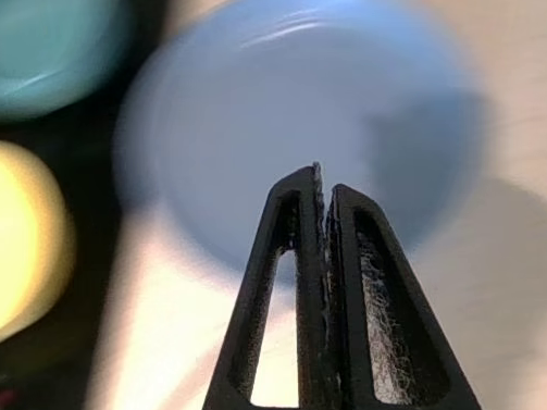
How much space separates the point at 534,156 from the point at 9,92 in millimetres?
313

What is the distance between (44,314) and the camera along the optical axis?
0.422 metres

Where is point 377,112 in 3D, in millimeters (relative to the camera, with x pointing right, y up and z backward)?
(63, 56, -436)

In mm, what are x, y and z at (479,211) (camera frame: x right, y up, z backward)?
(117, -4, -408)

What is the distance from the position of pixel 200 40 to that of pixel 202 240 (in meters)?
0.133

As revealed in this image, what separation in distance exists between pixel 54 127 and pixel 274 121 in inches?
5.73

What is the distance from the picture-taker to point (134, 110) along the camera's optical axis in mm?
456

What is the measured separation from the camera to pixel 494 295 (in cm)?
39.1

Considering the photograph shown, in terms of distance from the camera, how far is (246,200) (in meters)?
0.423

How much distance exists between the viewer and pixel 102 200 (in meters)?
0.441

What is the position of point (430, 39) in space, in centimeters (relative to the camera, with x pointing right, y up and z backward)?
(9.3, 9.9, -43.1)

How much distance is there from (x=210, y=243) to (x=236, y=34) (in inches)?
5.60

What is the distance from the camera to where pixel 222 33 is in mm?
456

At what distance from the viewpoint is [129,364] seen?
1.328 feet

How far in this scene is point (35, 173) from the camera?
0.453 m

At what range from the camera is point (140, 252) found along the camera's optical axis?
42.6 centimetres

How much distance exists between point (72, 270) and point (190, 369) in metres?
0.098

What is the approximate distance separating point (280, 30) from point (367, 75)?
0.065m
